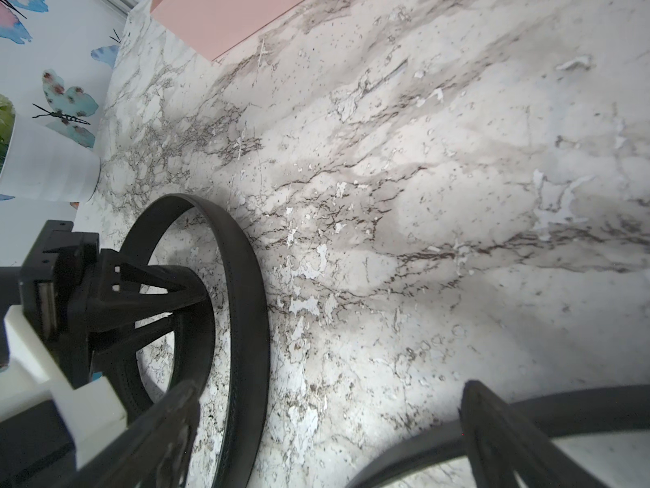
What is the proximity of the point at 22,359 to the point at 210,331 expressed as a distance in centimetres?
12.1

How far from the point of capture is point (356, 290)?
0.568 feet

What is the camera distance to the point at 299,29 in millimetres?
247

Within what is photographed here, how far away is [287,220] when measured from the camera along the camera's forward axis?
0.22 meters

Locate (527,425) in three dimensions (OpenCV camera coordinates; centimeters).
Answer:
(5.5, 4.6, 7.5)

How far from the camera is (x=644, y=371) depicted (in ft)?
0.34

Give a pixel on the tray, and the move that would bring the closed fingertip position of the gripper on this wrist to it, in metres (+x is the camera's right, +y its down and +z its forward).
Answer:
[217, 21], offset (-0.109, -0.260, 0.177)

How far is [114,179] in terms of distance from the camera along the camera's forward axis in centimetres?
46.2

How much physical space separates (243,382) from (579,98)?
232 mm

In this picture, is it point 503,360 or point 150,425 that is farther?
point 503,360

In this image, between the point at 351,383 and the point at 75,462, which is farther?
the point at 351,383

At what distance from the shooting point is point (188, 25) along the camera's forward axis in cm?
28.0

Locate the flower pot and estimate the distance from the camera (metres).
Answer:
(48,169), 0.443 metres

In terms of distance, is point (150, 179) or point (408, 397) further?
point (150, 179)

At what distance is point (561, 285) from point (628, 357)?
0.101ft

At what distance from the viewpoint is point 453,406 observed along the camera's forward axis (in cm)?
13.5

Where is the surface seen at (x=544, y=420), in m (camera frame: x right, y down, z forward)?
(0.083, 0.062, 0.104)

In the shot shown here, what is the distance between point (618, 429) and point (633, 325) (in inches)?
1.43

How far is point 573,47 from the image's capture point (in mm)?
130
